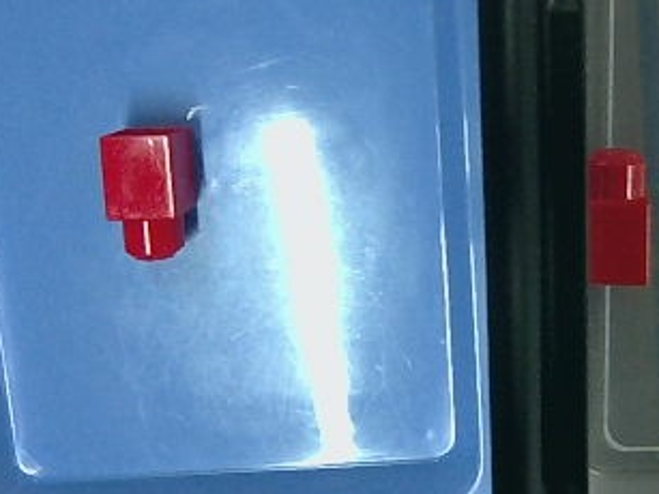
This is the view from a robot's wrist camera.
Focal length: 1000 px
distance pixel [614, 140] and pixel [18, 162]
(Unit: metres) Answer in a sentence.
The direct distance between pixel [614, 140] and pixel [18, 162] works out to 0.276 metres.
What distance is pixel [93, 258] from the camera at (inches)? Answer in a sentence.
The camera sees pixel [93, 258] at a depth of 19.3 inches.
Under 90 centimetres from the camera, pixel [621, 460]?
yep
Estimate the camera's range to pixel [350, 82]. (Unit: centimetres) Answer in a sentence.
The distance from the camera to pixel [350, 82] is 45.4 centimetres.
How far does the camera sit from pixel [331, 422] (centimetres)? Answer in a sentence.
From where the picture was taken, pixel [331, 422] is about 49.1 centimetres away.
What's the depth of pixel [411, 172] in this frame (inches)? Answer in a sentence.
Pixel [411, 172] lies at roughly 18.1 inches from the camera.
